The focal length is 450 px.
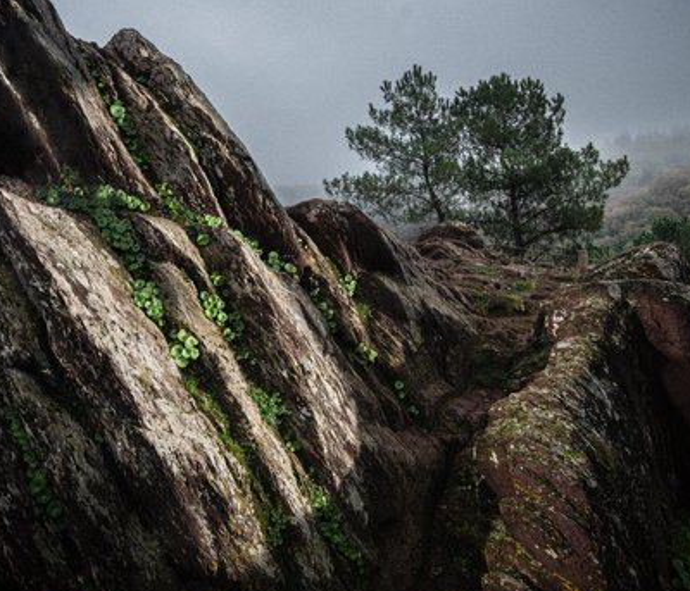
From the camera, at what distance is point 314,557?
237 inches

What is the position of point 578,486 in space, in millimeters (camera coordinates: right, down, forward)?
(3068, 2460, 6311)

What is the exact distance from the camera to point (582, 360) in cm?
784

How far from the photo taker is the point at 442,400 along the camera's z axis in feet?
30.0

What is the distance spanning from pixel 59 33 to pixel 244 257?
590 centimetres

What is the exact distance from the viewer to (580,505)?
6183 millimetres

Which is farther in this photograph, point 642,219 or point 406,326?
point 642,219

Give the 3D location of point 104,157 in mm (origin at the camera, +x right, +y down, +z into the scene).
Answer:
(-4195, -2425, 7671)

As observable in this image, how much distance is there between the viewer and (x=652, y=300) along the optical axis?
8.90m

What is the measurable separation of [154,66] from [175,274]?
5.82 meters

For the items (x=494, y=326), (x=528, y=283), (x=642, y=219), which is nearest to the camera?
(x=494, y=326)

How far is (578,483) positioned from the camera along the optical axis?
634 centimetres

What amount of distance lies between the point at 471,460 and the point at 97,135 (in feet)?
26.9

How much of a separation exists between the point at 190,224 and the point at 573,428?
22.2 feet

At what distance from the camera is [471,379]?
983cm

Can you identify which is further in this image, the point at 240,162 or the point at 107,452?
the point at 240,162

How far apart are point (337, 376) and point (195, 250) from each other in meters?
3.08

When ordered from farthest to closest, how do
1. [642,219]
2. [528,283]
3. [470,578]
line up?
[642,219]
[528,283]
[470,578]

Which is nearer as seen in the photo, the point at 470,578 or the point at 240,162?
the point at 470,578

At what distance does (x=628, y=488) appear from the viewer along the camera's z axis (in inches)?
270

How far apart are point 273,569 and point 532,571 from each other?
10.1ft

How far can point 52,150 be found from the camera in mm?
7395

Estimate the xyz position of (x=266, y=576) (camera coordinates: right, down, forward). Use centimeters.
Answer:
(-87, 308, 554)
